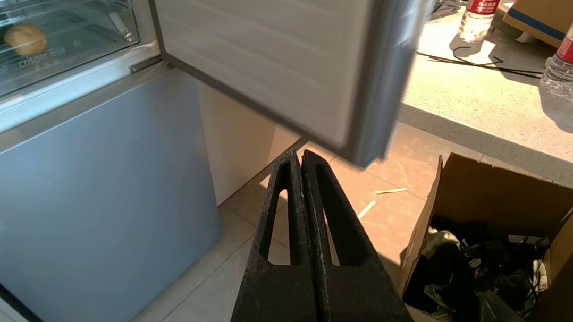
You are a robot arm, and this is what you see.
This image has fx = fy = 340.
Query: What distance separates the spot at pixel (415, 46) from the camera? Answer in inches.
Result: Maybe 18.5 inches.
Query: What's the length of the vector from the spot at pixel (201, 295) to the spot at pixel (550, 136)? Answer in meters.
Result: My estimate is 1.083 meters.
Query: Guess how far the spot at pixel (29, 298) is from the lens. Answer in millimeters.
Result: That's 748 millimeters.
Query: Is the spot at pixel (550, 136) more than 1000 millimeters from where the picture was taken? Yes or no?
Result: no
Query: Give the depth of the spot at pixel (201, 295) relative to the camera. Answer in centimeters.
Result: 118.7 centimeters.
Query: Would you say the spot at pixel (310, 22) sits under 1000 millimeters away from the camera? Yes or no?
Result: yes
